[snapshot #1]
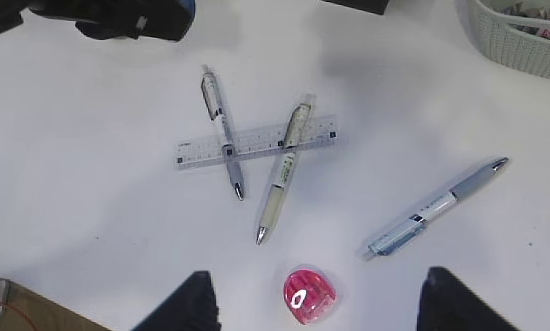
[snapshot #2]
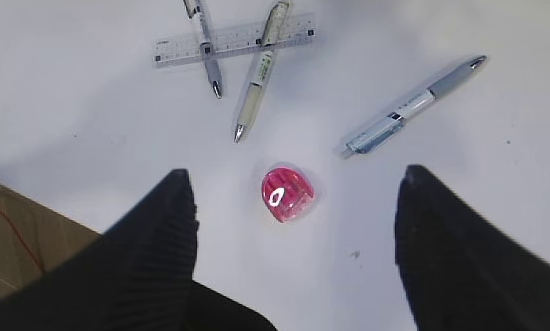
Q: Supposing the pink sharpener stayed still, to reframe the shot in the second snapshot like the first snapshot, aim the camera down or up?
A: up
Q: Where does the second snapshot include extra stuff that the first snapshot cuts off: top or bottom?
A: bottom
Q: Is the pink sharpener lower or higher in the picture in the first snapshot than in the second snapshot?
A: lower
